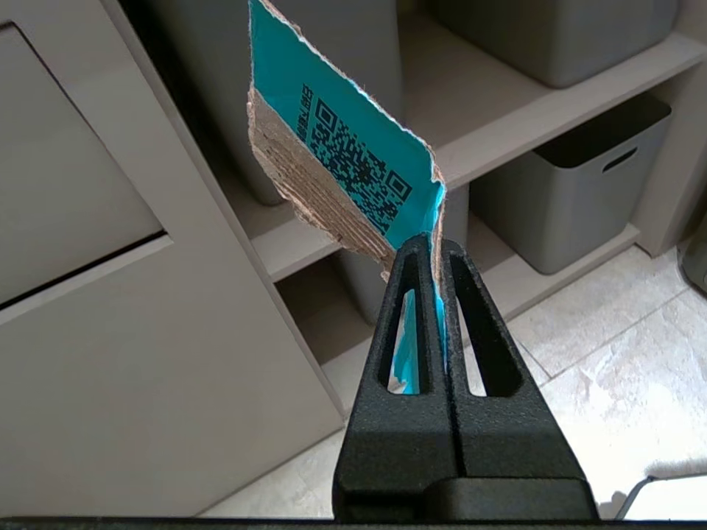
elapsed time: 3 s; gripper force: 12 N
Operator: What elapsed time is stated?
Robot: The stated elapsed time is 3 s.
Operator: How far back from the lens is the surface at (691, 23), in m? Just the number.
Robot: 0.688
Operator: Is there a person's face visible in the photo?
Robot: No, no person's face is visible in the photo.
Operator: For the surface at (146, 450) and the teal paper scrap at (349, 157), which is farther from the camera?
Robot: surface at (146, 450)
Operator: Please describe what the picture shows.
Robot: A black gripper holds a torn piece of teal-printed cardboard bearing a QR code, with grey bins on light-coloured shelves and a pale tiled floor behind it.
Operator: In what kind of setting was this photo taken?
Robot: It was taken indoors, beside open storage shelves above a pale tiled floor.
